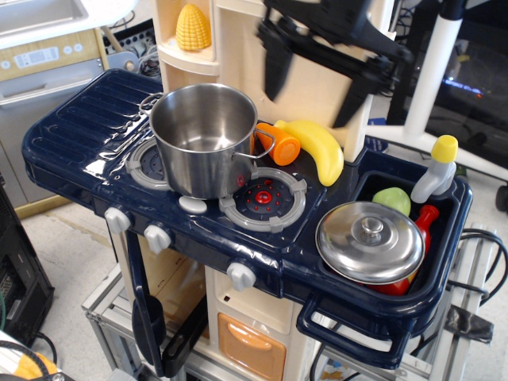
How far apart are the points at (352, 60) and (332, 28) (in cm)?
3.0
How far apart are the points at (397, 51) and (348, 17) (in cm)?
4.0
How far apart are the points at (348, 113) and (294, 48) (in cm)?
5.9
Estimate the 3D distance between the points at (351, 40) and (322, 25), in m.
0.020
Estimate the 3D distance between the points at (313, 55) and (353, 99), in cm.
4.1
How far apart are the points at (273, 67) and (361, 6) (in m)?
0.074
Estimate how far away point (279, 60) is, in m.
0.330
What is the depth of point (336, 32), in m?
0.305
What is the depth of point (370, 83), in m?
0.314
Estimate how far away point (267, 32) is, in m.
0.331
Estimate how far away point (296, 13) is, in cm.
31.4
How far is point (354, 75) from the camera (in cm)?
31.9
